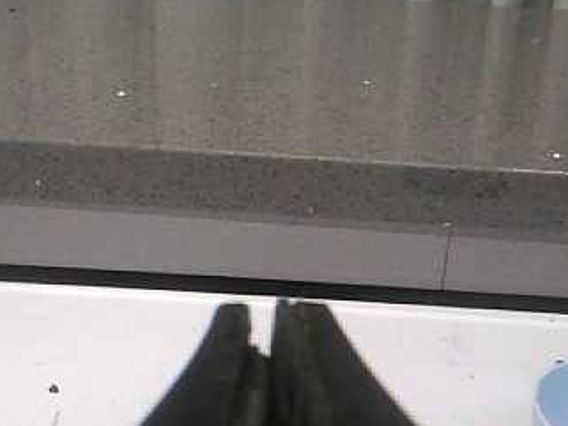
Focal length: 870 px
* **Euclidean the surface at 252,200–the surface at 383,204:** 81 mm
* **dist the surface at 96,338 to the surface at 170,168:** 109 mm
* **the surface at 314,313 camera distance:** 120 mm
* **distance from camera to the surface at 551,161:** 542 mm
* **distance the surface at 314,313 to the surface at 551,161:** 455 mm
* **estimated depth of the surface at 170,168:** 528 mm
